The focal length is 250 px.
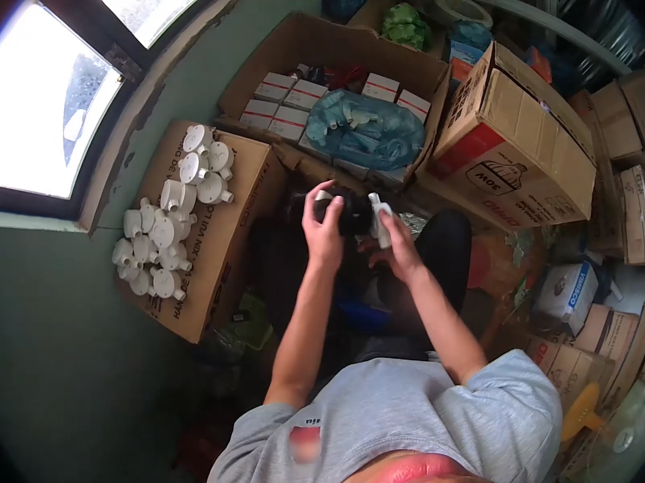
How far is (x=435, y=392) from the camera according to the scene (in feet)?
0.84

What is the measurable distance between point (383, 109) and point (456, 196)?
367 millimetres

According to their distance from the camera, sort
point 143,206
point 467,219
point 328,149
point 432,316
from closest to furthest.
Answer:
point 432,316 → point 143,206 → point 467,219 → point 328,149

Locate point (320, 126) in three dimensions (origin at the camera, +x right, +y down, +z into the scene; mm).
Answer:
(-9, -359, 718)

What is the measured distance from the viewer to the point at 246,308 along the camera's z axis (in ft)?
3.49

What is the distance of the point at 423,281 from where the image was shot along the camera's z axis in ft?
1.38

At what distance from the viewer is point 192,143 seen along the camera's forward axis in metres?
0.45

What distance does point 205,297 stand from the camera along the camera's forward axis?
0.49 meters

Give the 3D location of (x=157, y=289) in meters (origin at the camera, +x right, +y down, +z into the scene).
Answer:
(-0.378, 0.108, 0.471)

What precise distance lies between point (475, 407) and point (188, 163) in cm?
62.5

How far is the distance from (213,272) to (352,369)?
34.1 cm

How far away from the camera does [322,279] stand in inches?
16.89

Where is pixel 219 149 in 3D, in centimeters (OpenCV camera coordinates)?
(-21.6, -19.2, 46.4)

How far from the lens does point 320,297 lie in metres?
0.43

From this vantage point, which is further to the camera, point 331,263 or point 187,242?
point 187,242

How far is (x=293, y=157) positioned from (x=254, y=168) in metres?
0.22

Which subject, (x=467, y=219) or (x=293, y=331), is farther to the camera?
(x=467, y=219)

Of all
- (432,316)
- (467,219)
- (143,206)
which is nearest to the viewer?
(432,316)

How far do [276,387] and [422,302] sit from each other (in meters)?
0.31

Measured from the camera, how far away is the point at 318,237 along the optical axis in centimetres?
42.0

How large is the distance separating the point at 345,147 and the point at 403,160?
0.19 m

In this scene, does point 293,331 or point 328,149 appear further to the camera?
point 328,149

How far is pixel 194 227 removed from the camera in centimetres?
50.3
